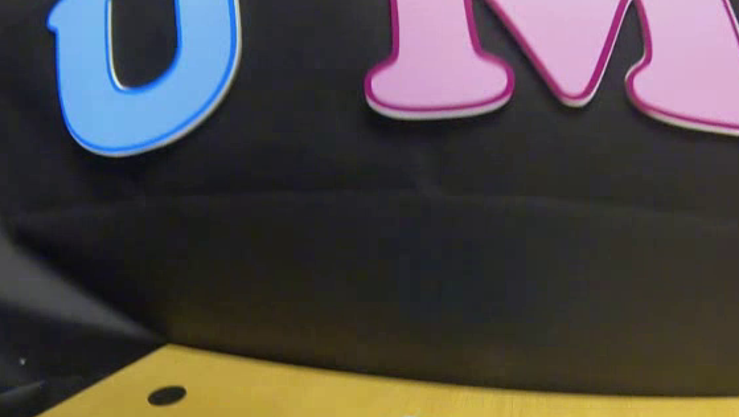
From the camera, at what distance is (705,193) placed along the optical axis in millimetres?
297

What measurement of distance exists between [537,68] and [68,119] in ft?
1.749

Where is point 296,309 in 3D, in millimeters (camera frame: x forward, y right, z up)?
(473, -85, -130)

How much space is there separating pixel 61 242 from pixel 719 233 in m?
0.838

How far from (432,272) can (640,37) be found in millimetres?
326

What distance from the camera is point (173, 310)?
0.531 m

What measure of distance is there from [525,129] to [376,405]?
1.159 ft

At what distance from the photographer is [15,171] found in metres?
0.523

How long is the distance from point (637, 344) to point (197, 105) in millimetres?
530

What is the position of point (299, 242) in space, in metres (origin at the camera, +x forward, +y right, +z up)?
(0.444, -0.074, -0.040)

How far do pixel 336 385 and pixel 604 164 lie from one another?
0.398m

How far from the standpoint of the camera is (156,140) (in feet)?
1.396

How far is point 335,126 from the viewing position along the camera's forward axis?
0.398 m

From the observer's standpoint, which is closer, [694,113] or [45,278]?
[694,113]

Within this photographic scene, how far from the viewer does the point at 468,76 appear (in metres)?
0.348

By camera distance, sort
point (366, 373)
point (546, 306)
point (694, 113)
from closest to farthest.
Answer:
point (694, 113), point (546, 306), point (366, 373)

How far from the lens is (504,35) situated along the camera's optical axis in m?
0.330

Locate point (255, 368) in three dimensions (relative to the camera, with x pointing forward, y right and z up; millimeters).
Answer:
(511, -153, -236)

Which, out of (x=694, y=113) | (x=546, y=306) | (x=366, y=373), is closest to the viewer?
(x=694, y=113)

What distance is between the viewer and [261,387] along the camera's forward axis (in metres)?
0.462

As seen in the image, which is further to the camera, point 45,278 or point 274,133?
point 45,278

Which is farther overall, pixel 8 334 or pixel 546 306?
pixel 8 334

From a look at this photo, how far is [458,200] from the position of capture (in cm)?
38.0
